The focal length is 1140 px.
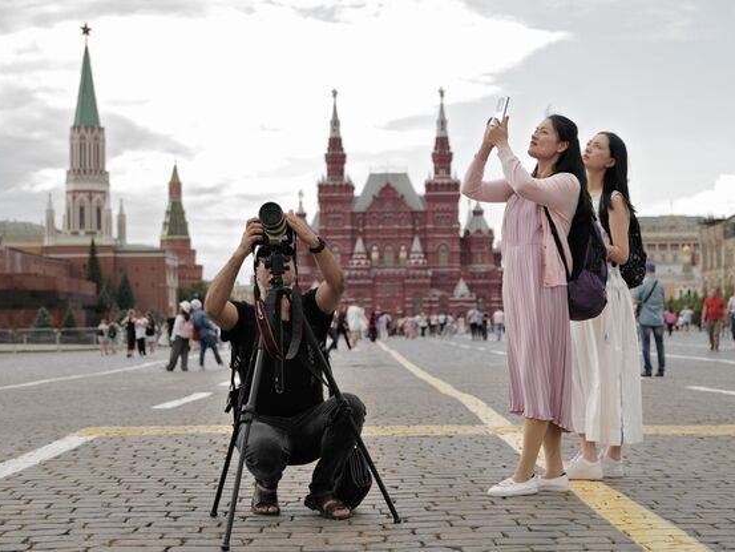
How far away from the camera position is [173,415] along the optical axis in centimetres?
1068

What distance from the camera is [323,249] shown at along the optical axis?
4.95m

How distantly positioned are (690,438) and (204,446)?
3.42 meters

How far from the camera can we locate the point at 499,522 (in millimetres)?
4924

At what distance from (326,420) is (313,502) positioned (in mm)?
391

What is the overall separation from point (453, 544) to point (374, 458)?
2.75 metres

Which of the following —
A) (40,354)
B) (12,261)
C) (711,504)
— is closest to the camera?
(711,504)

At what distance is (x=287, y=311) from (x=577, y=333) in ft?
6.02

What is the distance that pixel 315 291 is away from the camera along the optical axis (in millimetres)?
5149

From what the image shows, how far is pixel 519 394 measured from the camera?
18.2 feet

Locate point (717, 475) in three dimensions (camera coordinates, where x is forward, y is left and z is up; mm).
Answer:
(6205, -1909, -1089)

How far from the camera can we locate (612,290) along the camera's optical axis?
6.35m

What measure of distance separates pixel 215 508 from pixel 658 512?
197 cm

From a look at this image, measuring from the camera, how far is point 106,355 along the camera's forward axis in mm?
35399

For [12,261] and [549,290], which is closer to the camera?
[549,290]

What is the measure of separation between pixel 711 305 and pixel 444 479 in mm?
20256

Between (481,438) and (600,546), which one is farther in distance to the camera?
(481,438)

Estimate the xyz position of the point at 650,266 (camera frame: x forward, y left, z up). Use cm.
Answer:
(1461, -364, 12)

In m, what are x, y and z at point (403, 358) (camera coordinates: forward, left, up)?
(26.50, -0.84, -1.92)

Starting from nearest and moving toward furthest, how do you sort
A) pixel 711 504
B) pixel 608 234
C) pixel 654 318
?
pixel 711 504 → pixel 608 234 → pixel 654 318

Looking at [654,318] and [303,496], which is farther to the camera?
[654,318]

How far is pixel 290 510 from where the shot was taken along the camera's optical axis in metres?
5.34

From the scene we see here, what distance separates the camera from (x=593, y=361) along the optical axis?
611cm
